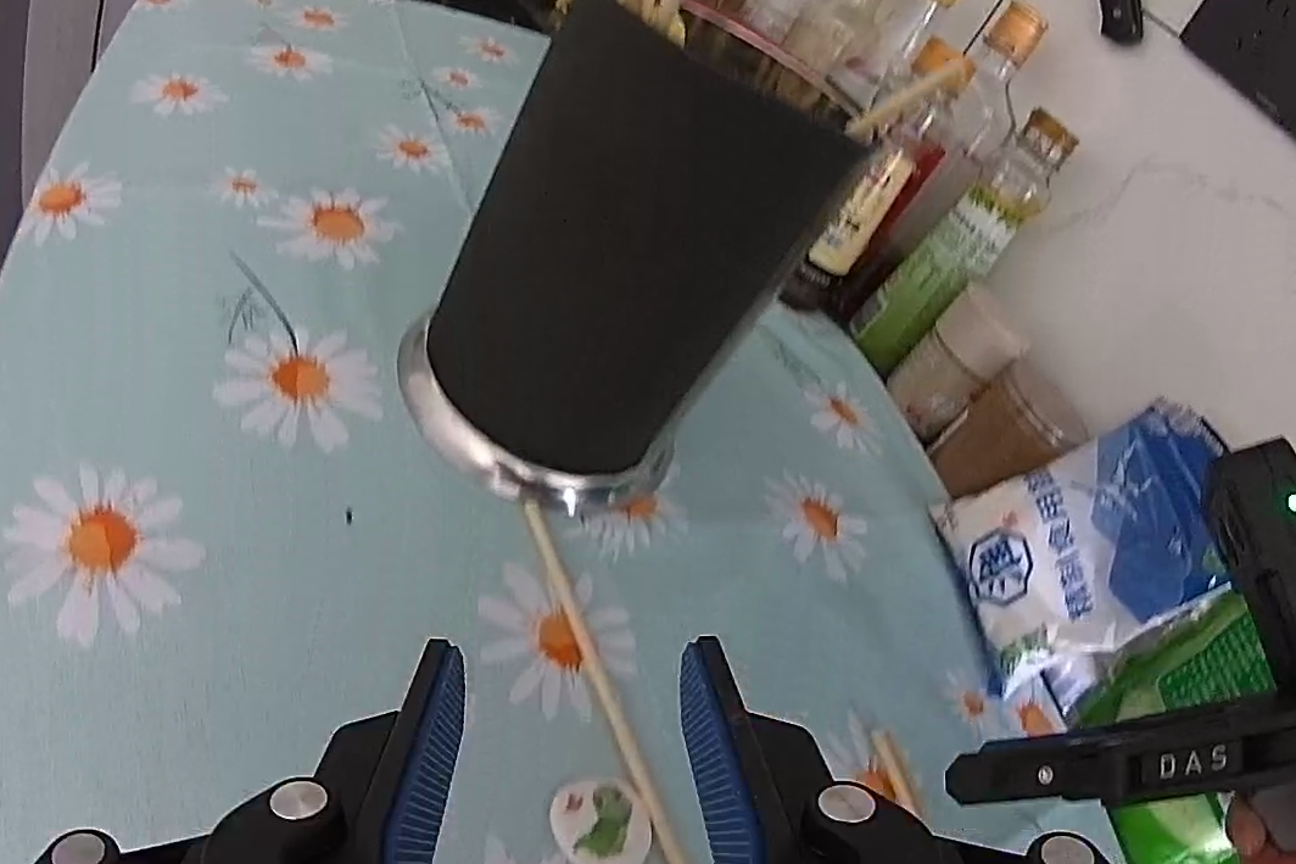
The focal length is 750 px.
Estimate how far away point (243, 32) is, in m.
0.433
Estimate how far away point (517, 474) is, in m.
0.270
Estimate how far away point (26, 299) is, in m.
0.226
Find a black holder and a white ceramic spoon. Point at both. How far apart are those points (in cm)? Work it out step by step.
Black holder: at (651, 206), depth ≈ 19.7 cm
White ceramic spoon: at (597, 832), depth ≈ 19.9 cm
Difference across the image ≈ 17.7 cm
Depth difference = 19.9 - 19.7 = 0.2 cm
Total distance = √(difference across the image² + depth difference²) = √(17.7² + 0.2²) = 17.7 cm
